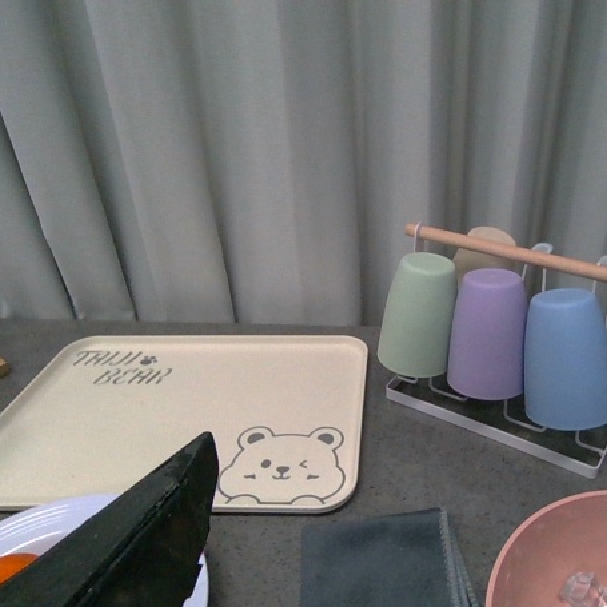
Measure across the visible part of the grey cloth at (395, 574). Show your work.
Real size ≈ 11.9 cm
Edge pixels: (302, 574), (466, 574)
Size in the image = 466 − 302 = 164 px
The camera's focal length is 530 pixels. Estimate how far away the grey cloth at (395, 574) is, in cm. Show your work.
Distance = focal length × real size ÷ size in the image = 530 × 11.9 ÷ 164 = 38.5 cm
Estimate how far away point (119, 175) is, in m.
0.642
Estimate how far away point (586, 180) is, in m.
0.636
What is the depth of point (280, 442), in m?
0.522
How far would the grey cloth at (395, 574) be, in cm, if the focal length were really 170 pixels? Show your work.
Distance = focal length × real size ÷ size in the image = 170 × 11.9 ÷ 164 = 12.3 cm
